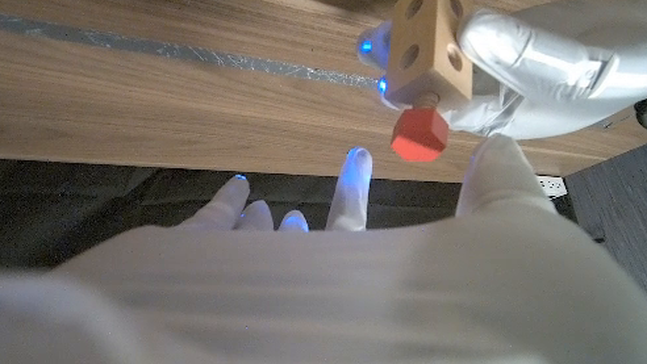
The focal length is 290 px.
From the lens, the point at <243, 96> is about 36.2 centimeters away.
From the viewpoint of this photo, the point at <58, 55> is 27.8 centimeters away.
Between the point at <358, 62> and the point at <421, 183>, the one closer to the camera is the point at <358, 62>.
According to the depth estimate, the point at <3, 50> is 26.5 centimeters from the camera.
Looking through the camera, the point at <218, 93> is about 35.4 centimeters away.
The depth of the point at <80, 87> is 31.6 centimeters.
